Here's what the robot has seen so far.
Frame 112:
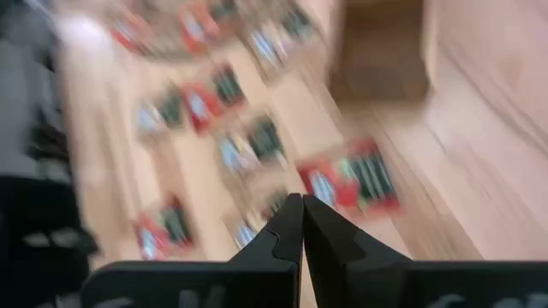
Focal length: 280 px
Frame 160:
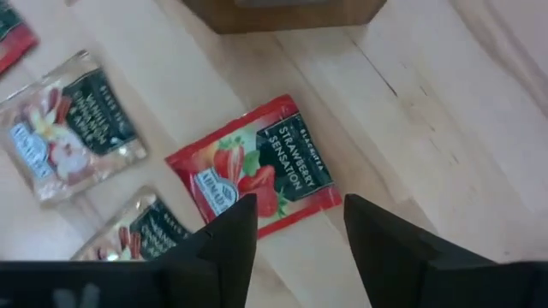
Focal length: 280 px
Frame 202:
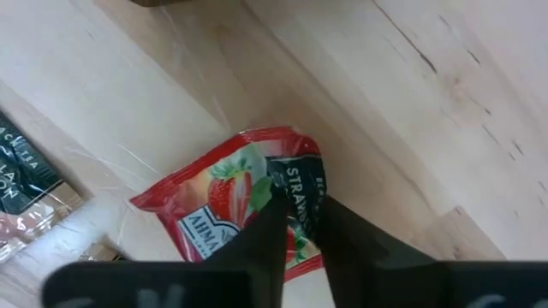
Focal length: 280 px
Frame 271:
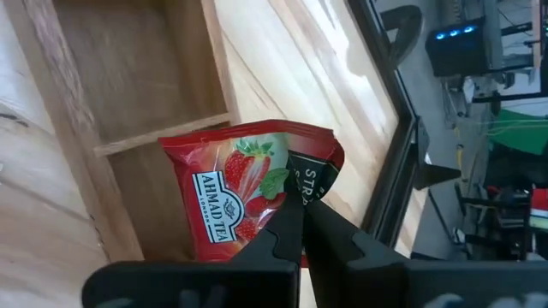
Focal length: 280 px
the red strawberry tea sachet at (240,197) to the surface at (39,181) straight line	10.4 cm
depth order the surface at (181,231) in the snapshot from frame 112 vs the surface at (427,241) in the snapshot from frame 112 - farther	the surface at (181,231) in the snapshot from frame 112
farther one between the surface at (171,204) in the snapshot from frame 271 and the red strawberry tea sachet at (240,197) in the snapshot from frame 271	the surface at (171,204) in the snapshot from frame 271
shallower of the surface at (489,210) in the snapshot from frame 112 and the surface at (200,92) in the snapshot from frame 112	the surface at (489,210) in the snapshot from frame 112
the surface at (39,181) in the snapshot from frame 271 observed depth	13.4 cm
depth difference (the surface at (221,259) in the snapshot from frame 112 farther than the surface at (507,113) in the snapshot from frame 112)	7.3 cm
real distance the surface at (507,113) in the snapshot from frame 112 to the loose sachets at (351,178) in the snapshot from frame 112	12.8 cm
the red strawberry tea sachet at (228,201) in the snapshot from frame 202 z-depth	9.8 cm
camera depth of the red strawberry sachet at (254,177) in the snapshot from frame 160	14.9 cm
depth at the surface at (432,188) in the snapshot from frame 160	14.7 cm
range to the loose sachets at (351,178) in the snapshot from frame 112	24.8 cm
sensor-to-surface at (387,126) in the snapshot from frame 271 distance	40.3 cm
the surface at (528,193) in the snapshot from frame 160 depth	14.2 cm
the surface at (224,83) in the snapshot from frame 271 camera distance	15.0 cm
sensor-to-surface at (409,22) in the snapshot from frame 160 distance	13.5 cm
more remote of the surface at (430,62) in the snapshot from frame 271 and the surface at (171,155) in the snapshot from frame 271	the surface at (430,62) in the snapshot from frame 271
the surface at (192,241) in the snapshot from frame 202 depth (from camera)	10.1 cm
